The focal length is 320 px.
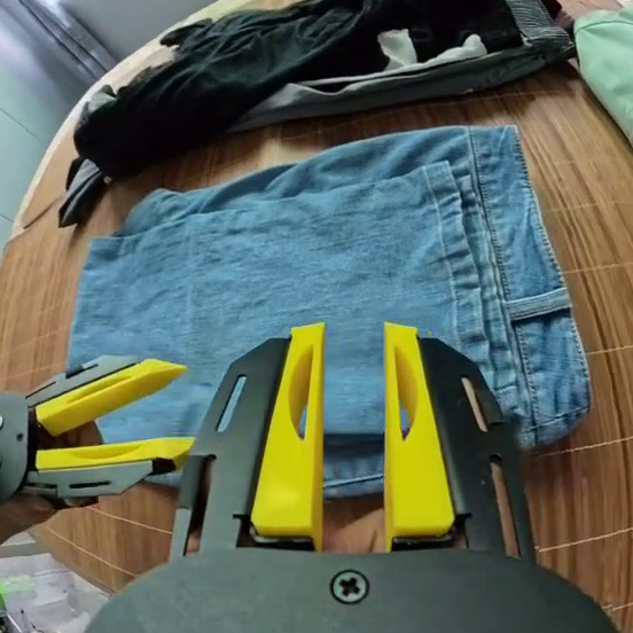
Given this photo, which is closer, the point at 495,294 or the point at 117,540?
the point at 495,294

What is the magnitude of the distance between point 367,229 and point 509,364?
0.165 metres

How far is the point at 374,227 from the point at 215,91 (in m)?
0.339

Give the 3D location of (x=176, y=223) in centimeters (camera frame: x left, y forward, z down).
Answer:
(18.0, 38.2, -11.9)

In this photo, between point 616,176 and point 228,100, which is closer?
point 616,176

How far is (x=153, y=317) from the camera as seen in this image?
1.194 feet

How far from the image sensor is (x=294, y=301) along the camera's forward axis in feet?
0.934

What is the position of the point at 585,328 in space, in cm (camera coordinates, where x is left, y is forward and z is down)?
(-21.8, 20.1, 0.6)

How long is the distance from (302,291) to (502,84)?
0.380 m

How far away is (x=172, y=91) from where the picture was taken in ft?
1.314

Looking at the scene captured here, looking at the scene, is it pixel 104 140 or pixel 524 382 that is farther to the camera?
pixel 104 140

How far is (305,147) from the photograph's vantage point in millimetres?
387

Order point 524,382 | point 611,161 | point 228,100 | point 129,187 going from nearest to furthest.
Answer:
1. point 524,382
2. point 611,161
3. point 228,100
4. point 129,187

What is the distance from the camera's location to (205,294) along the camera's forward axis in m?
0.332

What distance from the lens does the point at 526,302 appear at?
19.5cm

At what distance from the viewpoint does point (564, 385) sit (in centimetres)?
16.4

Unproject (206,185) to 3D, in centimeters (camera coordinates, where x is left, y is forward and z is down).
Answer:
(16.3, 43.8, -19.1)

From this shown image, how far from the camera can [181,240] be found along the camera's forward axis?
37.2 cm

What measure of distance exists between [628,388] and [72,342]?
65.2 cm

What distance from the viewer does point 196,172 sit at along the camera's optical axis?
0.459m

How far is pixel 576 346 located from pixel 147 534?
462mm

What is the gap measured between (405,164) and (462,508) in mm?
297

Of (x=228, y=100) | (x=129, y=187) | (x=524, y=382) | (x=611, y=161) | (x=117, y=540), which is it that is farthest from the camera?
(x=129, y=187)
